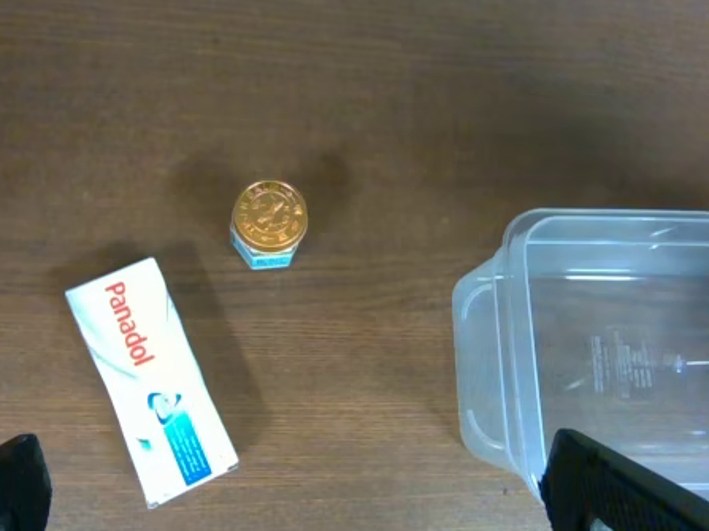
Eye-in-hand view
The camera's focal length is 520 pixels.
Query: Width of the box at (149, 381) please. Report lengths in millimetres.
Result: About 47 mm.
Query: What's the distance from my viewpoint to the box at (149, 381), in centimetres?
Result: About 26.5 cm.
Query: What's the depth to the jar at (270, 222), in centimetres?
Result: About 27.1 cm.
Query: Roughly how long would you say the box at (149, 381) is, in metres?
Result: About 0.120 m.
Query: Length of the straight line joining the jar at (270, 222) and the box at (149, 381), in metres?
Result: About 0.103 m.
